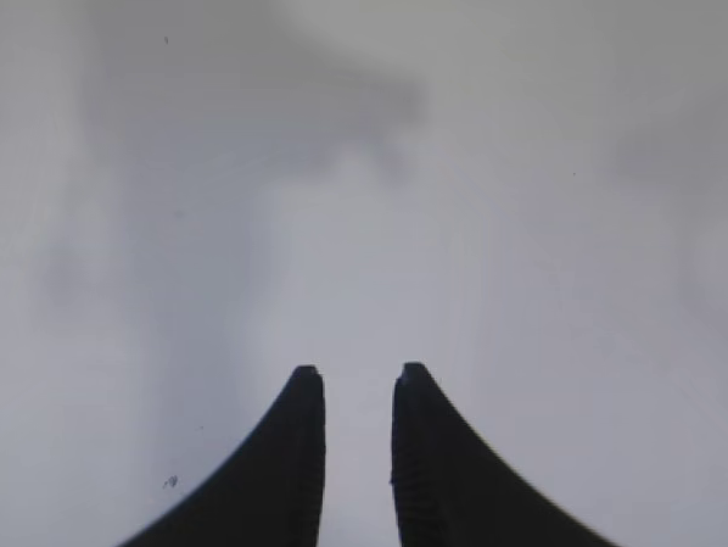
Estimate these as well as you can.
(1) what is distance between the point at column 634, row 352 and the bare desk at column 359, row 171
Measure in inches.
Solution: about 6.9in
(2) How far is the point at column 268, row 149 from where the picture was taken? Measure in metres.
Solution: about 0.302m
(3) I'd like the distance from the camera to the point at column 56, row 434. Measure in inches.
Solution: about 12.0in
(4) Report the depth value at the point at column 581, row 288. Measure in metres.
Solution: about 0.318m
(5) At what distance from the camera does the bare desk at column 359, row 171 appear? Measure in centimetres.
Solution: about 30.5cm
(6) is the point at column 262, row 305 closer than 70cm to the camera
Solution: yes
